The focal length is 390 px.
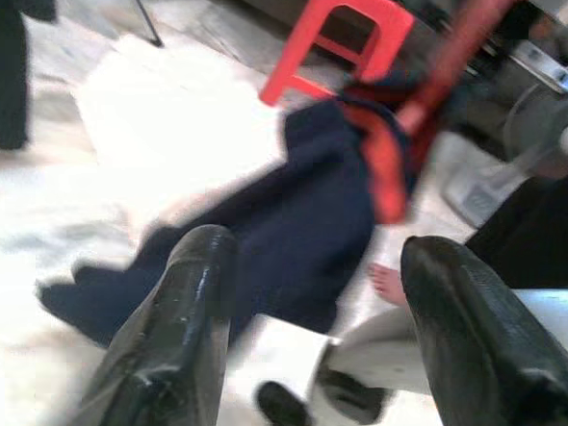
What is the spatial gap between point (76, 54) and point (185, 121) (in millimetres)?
365

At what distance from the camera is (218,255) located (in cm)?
8.2

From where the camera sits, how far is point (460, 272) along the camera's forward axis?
7.6cm

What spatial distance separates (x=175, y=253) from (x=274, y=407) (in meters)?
0.739

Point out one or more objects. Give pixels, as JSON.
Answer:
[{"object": "navy cloth", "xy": [301, 210]}]

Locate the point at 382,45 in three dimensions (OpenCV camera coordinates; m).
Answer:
(0.277, -0.471, 1.090)

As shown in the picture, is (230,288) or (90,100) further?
(90,100)

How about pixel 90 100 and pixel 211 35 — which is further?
pixel 211 35

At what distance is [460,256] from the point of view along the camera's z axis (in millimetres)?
82

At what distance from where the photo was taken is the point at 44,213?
0.822 meters

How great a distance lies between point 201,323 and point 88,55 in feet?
4.151

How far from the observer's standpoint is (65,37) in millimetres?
1112

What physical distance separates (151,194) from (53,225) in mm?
214

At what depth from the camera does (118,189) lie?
90.6 cm

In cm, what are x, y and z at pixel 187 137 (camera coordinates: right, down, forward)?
(-26.5, -20.5, 105.9)

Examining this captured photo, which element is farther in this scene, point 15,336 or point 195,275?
point 15,336

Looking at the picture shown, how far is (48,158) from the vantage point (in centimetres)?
89.1

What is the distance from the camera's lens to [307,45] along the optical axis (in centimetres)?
109.9
